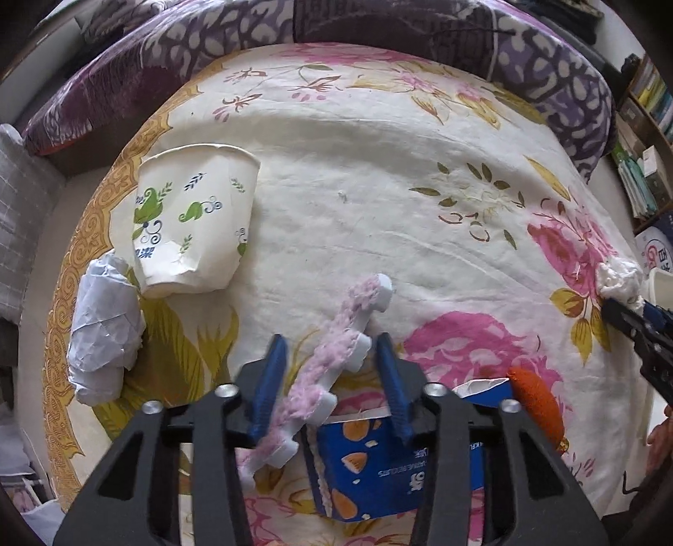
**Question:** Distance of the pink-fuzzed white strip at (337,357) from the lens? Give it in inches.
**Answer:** About 4.1 inches

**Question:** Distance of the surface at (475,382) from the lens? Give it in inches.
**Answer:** About 4.4 inches

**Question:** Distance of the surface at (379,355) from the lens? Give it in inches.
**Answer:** About 4.2 inches

